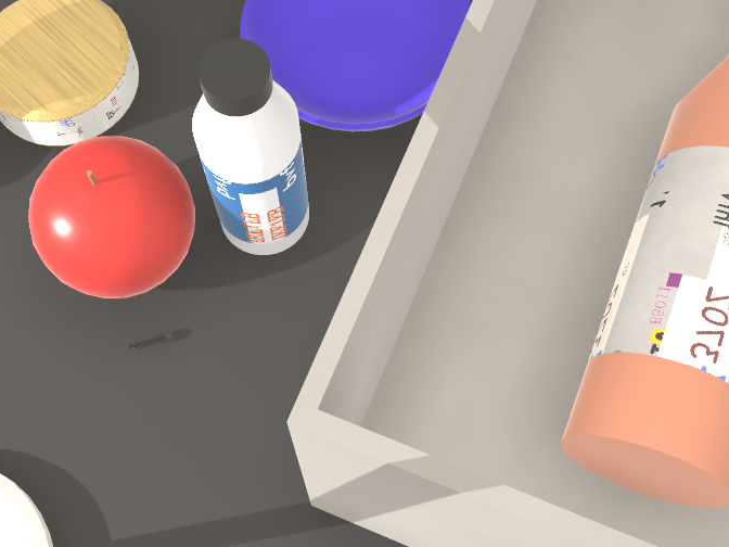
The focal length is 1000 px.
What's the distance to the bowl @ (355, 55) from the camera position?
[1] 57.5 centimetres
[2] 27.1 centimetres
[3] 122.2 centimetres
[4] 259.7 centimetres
1

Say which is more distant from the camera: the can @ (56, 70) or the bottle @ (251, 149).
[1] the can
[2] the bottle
1

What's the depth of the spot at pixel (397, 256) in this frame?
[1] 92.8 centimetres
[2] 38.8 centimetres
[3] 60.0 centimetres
2

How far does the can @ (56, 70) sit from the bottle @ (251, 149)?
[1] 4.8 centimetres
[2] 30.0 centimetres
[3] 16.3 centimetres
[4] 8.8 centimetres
3

